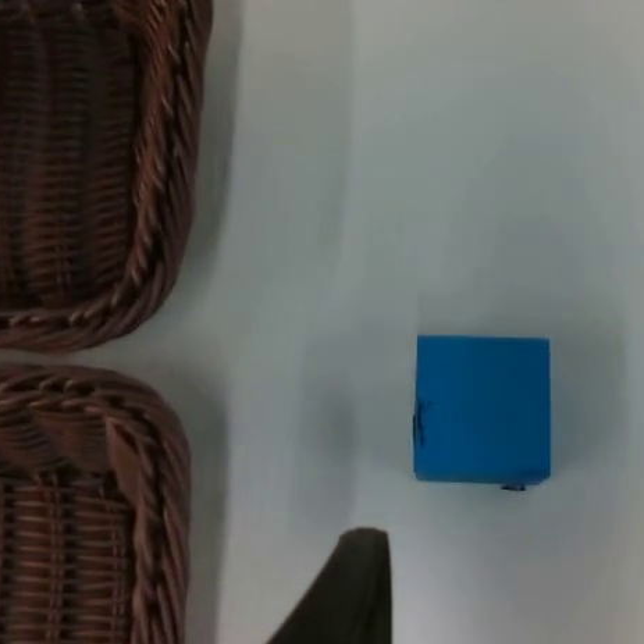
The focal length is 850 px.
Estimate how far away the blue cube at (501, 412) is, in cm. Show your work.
Real size ~ 4.8 cm
Edge pixels: (415, 412), (550, 412)
Apparent size = 550 - 415 = 135 px
Depth = focal length * real size / apparent size = 850 * 4.8 / 135 = 30.2 cm
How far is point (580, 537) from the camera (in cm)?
33.4
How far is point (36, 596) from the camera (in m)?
0.325
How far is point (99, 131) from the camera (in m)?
0.366
